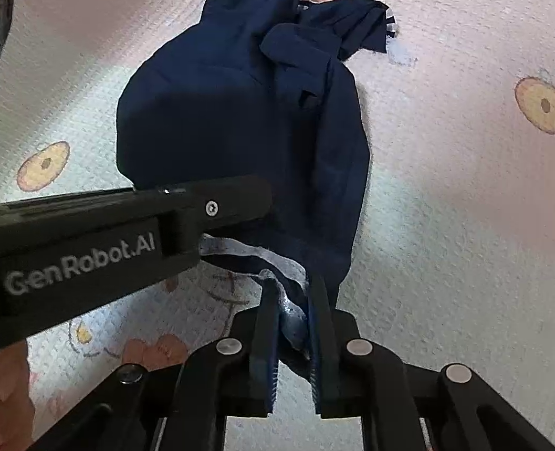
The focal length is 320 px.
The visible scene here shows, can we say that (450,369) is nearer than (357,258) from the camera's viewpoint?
Yes

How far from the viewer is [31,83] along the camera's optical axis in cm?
21.1

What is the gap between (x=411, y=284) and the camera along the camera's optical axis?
0.590 ft

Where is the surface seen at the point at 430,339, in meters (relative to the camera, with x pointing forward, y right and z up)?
(0.166, 0.088, -0.068)

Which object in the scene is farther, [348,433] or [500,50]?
[500,50]

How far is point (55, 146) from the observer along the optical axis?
0.232 m

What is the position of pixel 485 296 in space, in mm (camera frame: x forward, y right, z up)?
(173, 132, -47)

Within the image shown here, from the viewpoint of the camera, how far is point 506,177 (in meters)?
0.203

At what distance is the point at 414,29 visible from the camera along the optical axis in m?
0.256

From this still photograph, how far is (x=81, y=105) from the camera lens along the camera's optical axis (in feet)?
0.817

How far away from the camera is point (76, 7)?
20.8 centimetres

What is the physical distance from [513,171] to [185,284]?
25.6cm

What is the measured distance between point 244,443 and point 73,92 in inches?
12.53

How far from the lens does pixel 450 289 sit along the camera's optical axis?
177 mm

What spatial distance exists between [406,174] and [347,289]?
9.1cm

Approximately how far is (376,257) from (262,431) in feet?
0.399

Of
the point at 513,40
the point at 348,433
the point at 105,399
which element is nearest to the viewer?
the point at 105,399
